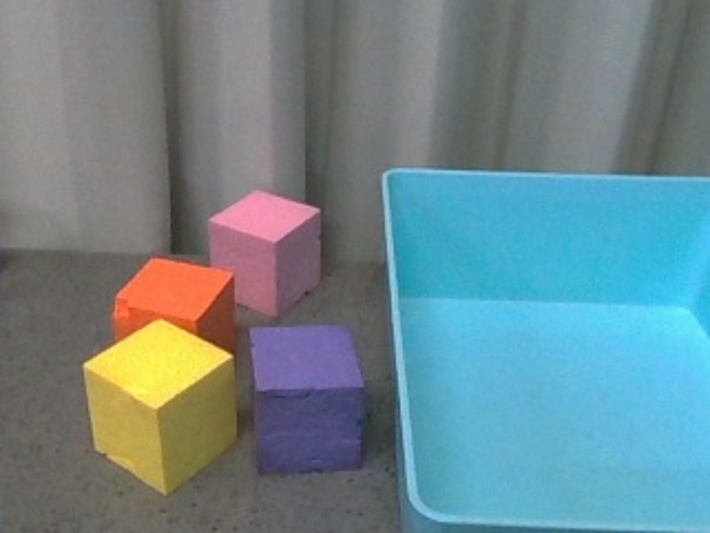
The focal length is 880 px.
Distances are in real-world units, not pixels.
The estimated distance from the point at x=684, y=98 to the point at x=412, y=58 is 0.228 m.
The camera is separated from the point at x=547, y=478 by 0.497 m.
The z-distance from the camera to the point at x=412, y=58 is 0.654 m.
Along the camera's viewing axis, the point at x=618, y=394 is 0.567 m out.
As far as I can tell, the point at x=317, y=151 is 0.709 m from the camera.
